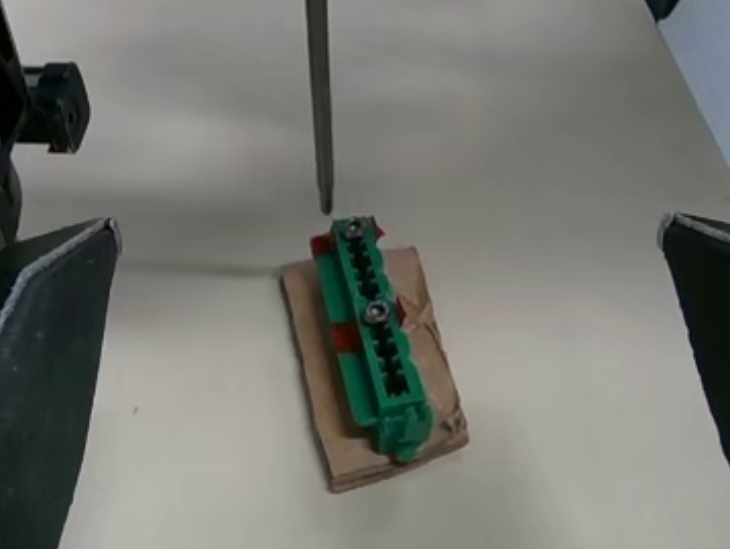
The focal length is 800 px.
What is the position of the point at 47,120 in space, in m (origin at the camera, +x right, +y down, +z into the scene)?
(-0.049, -0.024, 0.119)

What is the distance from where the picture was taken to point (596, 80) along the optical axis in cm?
21.9

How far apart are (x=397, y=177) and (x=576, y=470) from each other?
8.0 centimetres

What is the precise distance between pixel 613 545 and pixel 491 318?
0.162ft

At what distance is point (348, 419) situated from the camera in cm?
15.3

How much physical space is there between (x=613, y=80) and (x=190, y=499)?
156 mm

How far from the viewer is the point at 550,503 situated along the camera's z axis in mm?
147

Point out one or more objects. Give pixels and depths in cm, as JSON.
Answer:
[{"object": "green block", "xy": [373, 344], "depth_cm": 14.7}]

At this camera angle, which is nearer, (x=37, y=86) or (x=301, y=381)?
(x=37, y=86)

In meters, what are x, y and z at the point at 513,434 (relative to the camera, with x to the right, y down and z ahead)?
(0.028, 0.030, 0.155)

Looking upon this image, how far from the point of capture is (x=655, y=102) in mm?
213

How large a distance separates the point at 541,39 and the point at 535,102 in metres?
0.030

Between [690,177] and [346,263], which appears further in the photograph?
[690,177]

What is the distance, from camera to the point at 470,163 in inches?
7.78

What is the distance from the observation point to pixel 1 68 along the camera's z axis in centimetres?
10.5

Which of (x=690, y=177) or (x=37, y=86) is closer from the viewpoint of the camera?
(x=37, y=86)

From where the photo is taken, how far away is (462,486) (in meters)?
0.149

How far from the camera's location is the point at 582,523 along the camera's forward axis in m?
0.145
